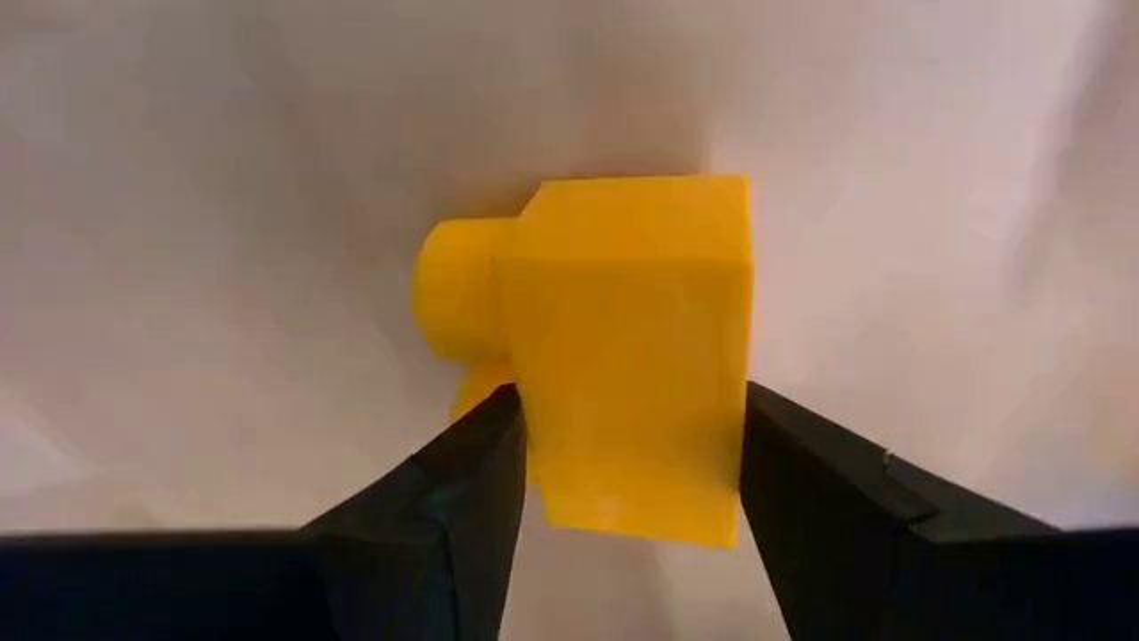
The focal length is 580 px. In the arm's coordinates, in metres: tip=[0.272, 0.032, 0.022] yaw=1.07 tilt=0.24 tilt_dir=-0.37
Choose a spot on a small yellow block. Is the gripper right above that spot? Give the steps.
Small yellow block: pixel (622, 348)
Spot straight below the gripper: (623, 419)
Offset right in the picture ≈ -0.002 m
Offset up in the picture ≈ 0.023 m
Picture right, in the arm's axes = (cos(yaw), sin(yaw)) = (cos(1.07), sin(1.07)) = (0.480, 0.877)
Picture up, in the arm's axes = (-sin(yaw), cos(yaw)) = (-0.877, 0.480)
Move = offset right × picture right + offset up × picture up = -0.002 × (0.480, 0.877) + 0.023 × (-0.877, 0.480) = (-0.021, 0.009) m
Target = tip + move = (0.272, 0.032) + (-0.021, 0.009) = (0.251, 0.041) m
Length of the move = √((-0.021)² + 0.009²) = 0.023 m
Lined up (within 0.02 m)? 0.023 ≥ 0.02, so no
